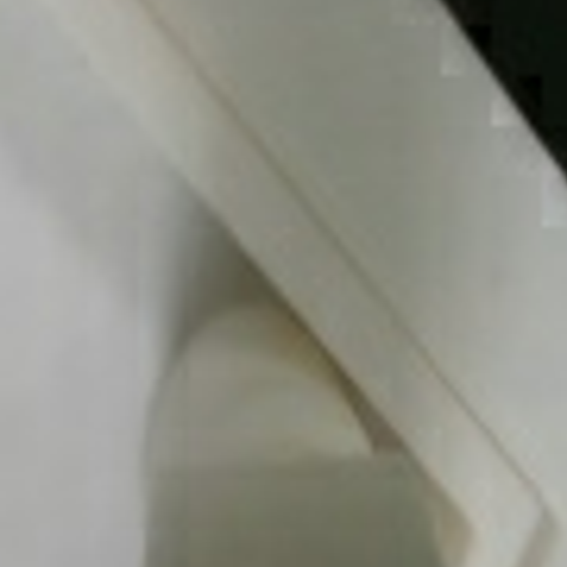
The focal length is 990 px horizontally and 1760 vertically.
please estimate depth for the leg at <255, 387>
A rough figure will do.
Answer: It's 13 centimetres away.
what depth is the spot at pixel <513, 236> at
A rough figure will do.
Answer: I'd say 12 centimetres.
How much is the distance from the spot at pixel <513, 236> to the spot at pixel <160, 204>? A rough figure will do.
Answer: The distance is about 5 centimetres.
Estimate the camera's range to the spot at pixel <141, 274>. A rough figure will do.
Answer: About 14 centimetres from the camera.
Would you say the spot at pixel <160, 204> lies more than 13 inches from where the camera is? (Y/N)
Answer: N
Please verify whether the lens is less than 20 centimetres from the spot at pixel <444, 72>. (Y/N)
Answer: Y
